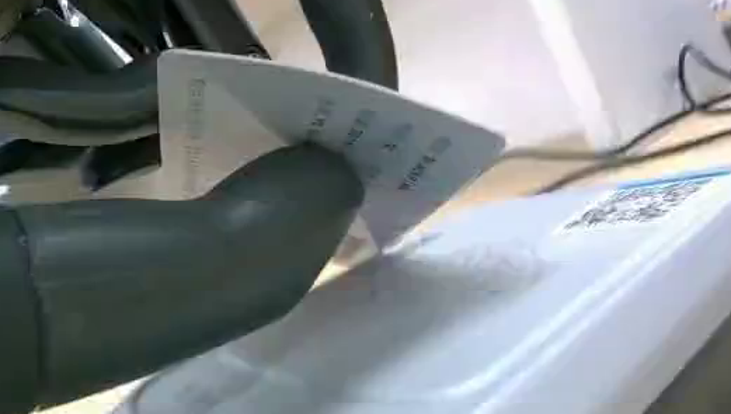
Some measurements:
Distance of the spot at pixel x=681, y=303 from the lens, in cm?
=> around 7.6 centimetres
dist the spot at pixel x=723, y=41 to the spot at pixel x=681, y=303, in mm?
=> around 383 millimetres
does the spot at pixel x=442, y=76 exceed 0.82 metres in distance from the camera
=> no
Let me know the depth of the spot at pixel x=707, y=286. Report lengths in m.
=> around 0.079 metres
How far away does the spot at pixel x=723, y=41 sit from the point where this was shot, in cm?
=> around 38.8 centimetres
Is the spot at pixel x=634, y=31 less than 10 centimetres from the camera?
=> no
